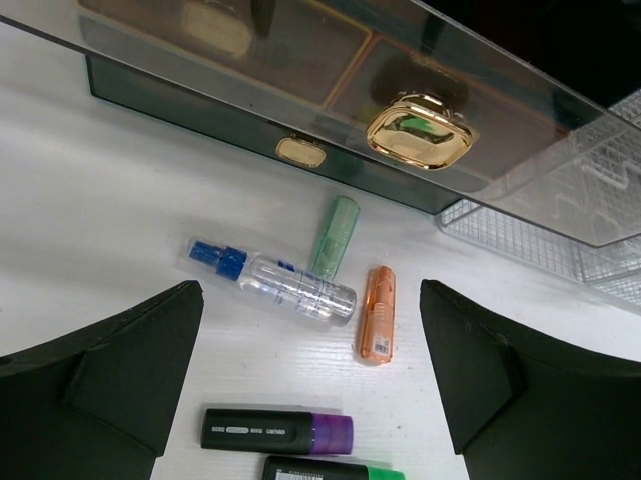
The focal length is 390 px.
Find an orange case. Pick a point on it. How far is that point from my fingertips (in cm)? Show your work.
Where the fingertips would meet: at (308, 288), depth ~ 14.9 cm
Orange case: at (377, 315), depth ~ 32.8 cm
Ahead = object depth - fingertip depth = 32.8 - 14.9 = 17.9 cm
Right of the fingertips ~ 5.1 cm
Down from the fingertips ~ 4.2 cm
Total distance = sqrt(ahead**2 + right**2 + down**2) = sqrt(17.9**2 + 5.1**2 + 4.2**2) = 19.1 cm
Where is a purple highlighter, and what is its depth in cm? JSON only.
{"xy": [278, 430], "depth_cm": 26.1}
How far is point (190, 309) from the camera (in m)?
0.14
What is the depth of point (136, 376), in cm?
9.8
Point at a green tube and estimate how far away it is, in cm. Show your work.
Location: (336, 235)
Opposite edges: (323, 233), (348, 242)
Apparent size = sqrt((348 - 323)**2 + (242 - 233)**2) = 27 px
Actual size ~ 2.4 cm
Distance = focal length * actual size / apparent size = 390 * 2.4 / 27 = 34.7 cm
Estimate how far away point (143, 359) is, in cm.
10.2
